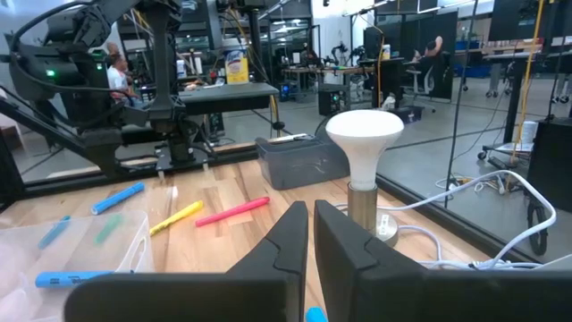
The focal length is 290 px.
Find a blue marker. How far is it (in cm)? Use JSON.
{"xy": [120, 195], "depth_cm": 58.5}
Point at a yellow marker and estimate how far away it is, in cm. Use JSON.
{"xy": [195, 207], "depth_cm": 52.5}
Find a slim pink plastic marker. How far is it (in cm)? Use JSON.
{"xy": [261, 201], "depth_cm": 52.6}
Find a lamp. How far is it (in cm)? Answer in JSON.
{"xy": [364, 130], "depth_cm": 33.5}
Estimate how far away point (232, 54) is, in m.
1.371
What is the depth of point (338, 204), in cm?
51.0
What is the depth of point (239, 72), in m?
1.405
